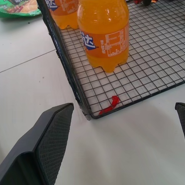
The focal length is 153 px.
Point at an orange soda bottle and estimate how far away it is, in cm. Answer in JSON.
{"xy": [103, 33], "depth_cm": 17.1}
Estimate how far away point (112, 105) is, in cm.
19.2
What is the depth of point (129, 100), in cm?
19.4
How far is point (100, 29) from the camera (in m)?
0.169
